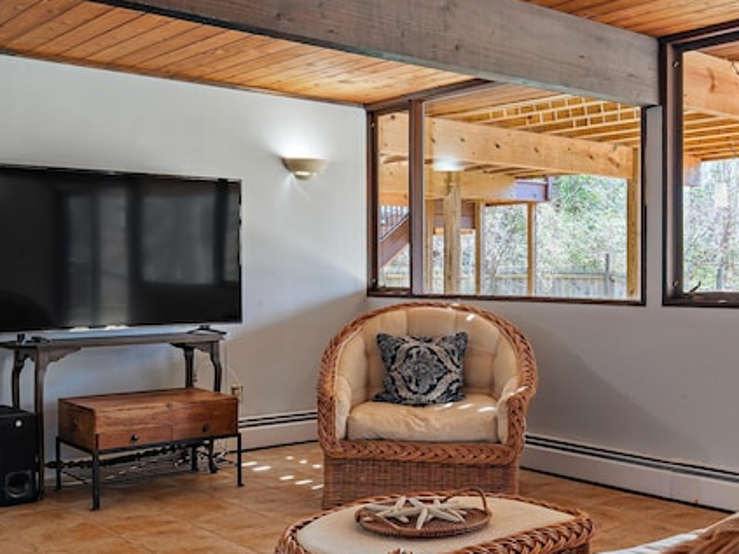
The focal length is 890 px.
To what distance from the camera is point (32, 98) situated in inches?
188

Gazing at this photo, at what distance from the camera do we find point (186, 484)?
470 centimetres

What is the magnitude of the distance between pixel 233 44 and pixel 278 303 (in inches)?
71.0

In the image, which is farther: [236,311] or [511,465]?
[236,311]

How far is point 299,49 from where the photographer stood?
15.1 feet

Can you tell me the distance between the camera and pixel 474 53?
345 cm

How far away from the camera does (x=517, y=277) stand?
16.7 feet

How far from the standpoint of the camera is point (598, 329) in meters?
4.57

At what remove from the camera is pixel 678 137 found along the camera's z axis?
4286mm

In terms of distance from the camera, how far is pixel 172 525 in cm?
394

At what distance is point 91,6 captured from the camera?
388cm

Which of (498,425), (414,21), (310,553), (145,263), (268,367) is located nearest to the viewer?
(310,553)

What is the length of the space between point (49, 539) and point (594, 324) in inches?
110

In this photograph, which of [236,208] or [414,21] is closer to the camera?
[414,21]

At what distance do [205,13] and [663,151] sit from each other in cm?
249

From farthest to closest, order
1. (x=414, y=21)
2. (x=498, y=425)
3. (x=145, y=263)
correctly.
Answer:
(x=145, y=263), (x=498, y=425), (x=414, y=21)

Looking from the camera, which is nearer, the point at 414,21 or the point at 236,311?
the point at 414,21

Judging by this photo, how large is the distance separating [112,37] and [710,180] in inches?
117

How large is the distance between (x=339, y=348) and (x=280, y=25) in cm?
187

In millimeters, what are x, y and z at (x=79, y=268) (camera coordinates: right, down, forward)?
(-1469, -43, 4572)

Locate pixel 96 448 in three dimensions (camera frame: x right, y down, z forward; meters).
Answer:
(-1.28, 0.81, 4.21)

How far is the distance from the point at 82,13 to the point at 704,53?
2880 mm

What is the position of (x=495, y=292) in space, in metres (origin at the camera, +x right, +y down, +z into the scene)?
(0.75, 0.09, 5.23)
